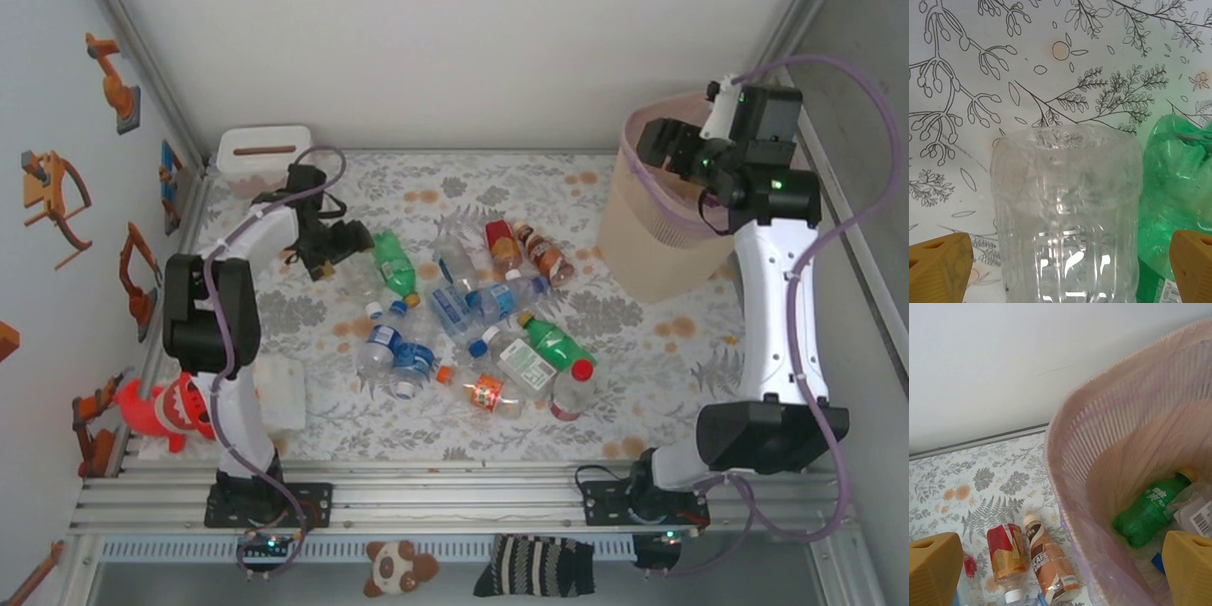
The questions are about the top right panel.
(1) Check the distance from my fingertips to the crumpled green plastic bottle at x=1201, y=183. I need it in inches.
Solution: 2.3
